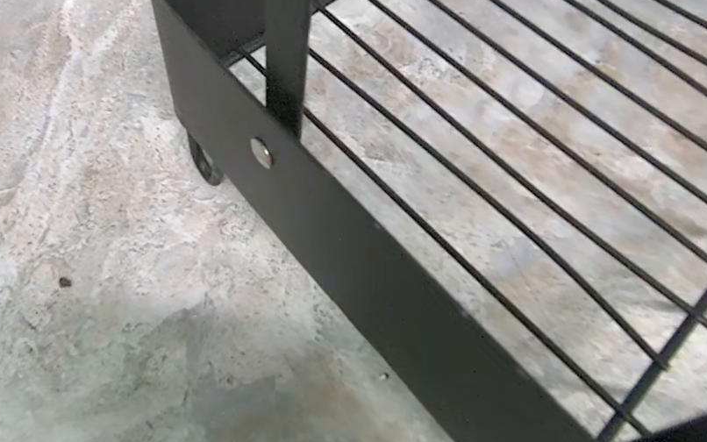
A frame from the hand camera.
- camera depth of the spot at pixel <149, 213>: 192 mm
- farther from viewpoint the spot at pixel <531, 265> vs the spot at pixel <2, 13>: The spot at pixel <2, 13>
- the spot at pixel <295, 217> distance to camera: 156 mm
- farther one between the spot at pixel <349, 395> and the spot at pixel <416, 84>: The spot at pixel <416, 84>
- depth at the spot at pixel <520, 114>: 213 mm
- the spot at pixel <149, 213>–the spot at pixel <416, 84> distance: 104 mm
